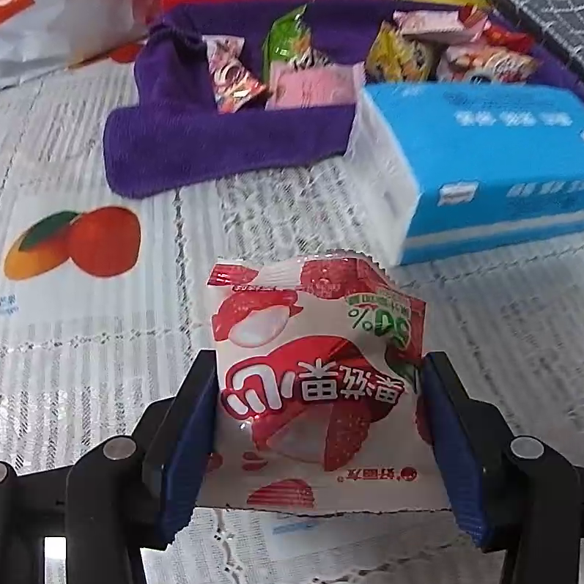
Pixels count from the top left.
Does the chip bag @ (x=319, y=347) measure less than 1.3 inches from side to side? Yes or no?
No.
